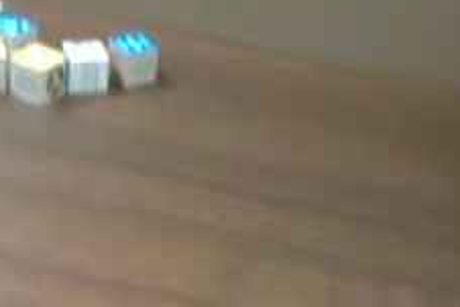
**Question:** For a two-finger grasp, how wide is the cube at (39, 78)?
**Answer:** 3.8 cm

